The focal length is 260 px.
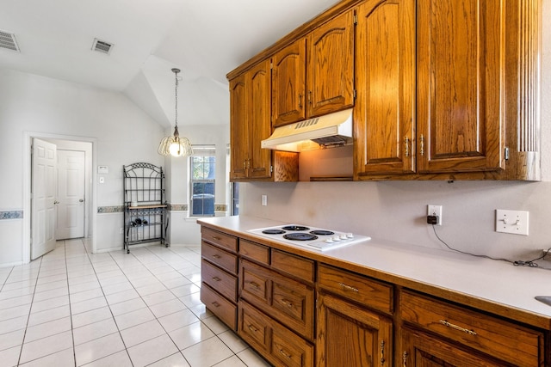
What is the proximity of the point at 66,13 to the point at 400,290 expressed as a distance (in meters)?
3.75

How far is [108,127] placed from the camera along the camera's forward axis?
16.0ft

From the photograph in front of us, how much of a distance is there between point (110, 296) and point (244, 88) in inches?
111

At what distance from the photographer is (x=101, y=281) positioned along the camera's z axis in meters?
3.46

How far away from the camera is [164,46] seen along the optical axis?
10.2 ft

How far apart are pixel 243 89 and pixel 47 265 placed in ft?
14.0

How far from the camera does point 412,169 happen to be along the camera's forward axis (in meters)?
1.36

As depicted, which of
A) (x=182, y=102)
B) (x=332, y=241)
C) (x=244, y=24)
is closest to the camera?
(x=332, y=241)

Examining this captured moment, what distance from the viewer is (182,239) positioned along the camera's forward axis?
5.32 metres

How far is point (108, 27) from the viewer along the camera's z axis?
2830mm

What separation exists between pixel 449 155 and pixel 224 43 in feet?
7.72

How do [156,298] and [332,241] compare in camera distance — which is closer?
[332,241]

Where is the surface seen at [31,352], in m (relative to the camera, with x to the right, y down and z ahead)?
(-1.90, 1.32, 1.99)

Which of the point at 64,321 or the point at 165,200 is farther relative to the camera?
the point at 165,200

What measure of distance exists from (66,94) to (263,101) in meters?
4.19

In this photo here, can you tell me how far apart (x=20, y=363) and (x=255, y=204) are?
2.28m

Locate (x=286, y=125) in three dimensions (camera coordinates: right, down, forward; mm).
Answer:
(90, -491, 2146)

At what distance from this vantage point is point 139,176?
5.26 meters

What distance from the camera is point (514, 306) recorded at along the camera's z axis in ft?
2.68

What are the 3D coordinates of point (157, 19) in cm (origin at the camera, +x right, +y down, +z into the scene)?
(-120, -168, 261)

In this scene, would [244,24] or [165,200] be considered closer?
[244,24]

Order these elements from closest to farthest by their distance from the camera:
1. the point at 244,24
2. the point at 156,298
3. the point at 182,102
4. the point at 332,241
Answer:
the point at 332,241, the point at 244,24, the point at 156,298, the point at 182,102

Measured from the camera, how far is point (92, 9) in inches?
99.2
